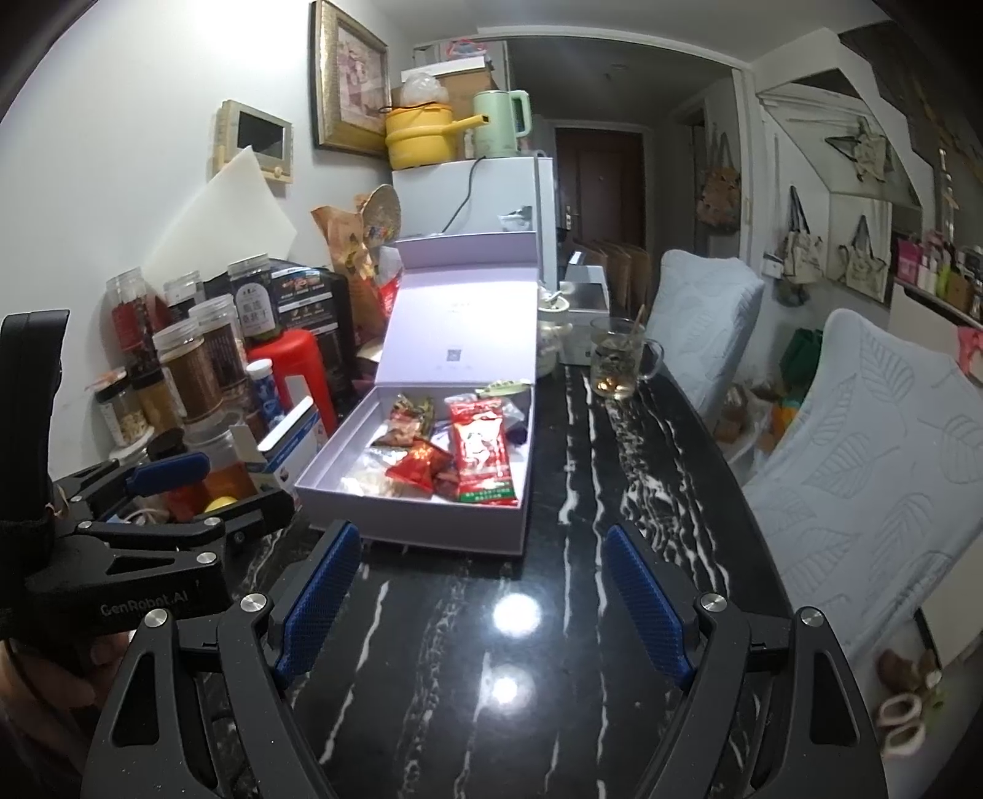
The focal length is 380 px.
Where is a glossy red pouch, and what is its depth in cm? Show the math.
Location: (483, 467)
Endpoints: (454, 457), (507, 451)
Size in pixels = √((507 - 454)² + (457 - 451)²) = 53 px
Real size ≈ 5.5 cm
Depth = focal length × real size / size in pixels = 380 × 5.5 / 53 = 39.4 cm
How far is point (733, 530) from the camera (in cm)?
31.4
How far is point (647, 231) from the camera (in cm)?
328.9
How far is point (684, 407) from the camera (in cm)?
52.5
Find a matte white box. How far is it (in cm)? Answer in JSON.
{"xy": [462, 326], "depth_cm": 52.7}
